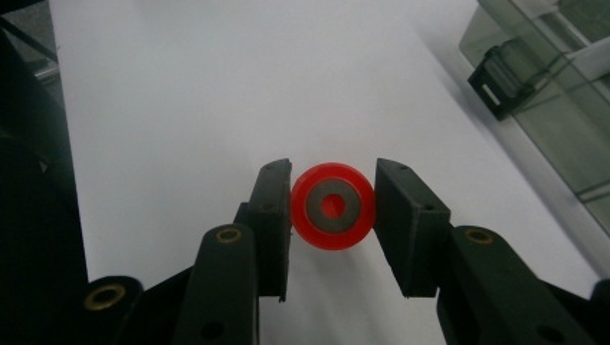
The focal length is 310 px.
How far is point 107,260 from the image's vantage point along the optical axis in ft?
0.469

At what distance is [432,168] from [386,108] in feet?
0.127

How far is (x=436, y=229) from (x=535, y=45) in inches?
4.09

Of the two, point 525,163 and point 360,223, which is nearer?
point 360,223

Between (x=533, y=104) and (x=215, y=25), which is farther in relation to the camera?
(x=215, y=25)

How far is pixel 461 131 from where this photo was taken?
0.505 ft

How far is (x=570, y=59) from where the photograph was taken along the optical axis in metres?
0.115

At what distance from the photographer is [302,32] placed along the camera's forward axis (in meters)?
0.183

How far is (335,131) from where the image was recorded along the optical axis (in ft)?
0.520

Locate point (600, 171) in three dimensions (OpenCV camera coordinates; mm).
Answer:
(115, 0, 120)

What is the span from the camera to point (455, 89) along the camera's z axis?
6.39 inches

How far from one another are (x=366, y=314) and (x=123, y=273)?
10.9 centimetres

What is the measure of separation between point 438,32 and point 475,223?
0.358 feet

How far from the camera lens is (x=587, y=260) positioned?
12.9 cm

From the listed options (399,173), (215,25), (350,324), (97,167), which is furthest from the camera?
(215,25)

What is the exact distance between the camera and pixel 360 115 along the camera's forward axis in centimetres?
16.1

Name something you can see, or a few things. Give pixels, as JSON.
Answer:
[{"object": "small red ring", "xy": [331, 206]}]

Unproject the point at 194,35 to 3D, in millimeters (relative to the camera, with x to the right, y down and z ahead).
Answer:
(-66, -82, 187)
